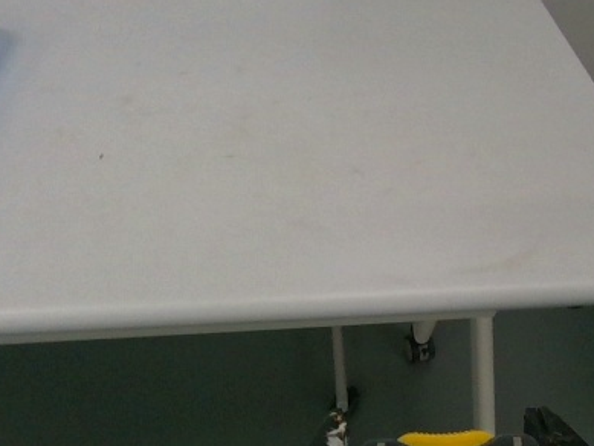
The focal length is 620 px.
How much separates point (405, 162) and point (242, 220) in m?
0.146

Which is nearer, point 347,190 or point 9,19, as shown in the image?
point 347,190

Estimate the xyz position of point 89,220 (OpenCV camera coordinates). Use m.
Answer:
(-0.146, 0.000, 0.472)

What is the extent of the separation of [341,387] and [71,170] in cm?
70.4

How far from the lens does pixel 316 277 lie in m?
0.425

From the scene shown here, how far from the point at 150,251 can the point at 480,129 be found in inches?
11.85

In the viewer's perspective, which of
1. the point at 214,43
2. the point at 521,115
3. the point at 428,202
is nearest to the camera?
the point at 428,202

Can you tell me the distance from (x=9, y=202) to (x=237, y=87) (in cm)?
21.8

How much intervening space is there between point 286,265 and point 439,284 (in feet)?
0.348

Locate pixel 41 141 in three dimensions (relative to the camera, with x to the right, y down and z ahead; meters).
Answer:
(-0.201, -0.063, 0.542)

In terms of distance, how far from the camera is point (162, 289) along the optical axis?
1.381ft

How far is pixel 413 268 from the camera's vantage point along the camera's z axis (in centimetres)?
43.0

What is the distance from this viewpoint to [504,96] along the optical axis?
588mm

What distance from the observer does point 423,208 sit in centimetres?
47.5

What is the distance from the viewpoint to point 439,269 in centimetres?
42.9

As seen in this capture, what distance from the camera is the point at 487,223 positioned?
1.518ft

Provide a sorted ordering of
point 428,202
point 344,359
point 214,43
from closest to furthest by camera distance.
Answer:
point 428,202
point 214,43
point 344,359

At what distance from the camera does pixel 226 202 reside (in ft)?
1.584

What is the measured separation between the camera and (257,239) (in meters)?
0.452

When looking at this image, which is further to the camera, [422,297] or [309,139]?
[309,139]

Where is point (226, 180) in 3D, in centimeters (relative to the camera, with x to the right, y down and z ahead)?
(-5.3, -3.1, 50.1)

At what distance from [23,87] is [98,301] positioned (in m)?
0.273
